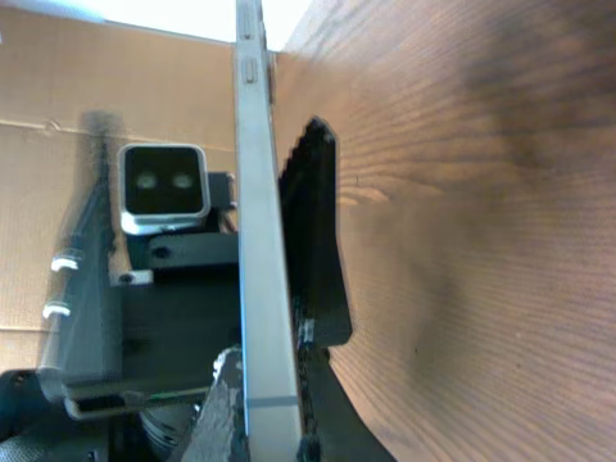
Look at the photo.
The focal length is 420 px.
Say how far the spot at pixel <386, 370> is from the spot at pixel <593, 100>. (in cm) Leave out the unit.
23.7
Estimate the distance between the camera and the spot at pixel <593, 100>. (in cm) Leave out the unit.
20.2
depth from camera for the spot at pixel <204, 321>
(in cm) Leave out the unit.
14.8
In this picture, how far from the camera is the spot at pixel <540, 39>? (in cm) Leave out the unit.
23.2
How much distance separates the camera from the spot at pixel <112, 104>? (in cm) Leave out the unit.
75.4
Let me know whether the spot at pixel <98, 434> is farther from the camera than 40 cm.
No
